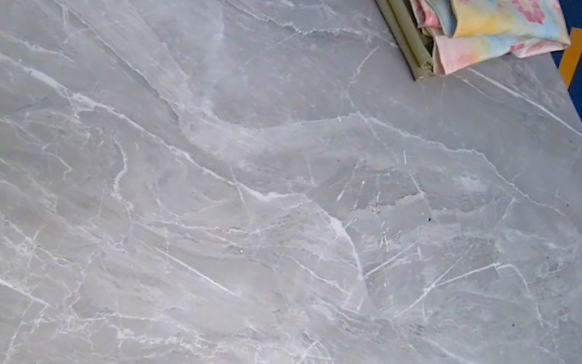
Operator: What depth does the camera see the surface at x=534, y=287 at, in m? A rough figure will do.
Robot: The surface at x=534, y=287 sits about 0.49 m away.
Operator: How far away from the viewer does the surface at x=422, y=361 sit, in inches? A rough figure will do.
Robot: It's about 16 in away.
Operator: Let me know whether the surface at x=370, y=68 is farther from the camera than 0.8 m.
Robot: no
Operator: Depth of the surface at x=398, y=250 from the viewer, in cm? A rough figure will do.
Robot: It's about 43 cm away.
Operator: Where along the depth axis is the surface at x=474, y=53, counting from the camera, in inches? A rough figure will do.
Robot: It's roughly 20 in from the lens.
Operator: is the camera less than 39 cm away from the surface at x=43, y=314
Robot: yes
